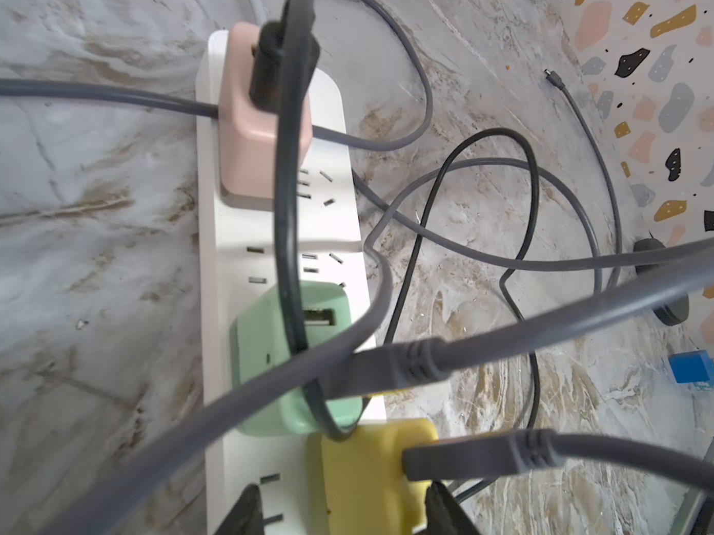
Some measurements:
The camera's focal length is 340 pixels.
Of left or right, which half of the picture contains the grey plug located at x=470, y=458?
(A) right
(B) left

A

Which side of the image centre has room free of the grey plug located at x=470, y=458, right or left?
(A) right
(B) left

B

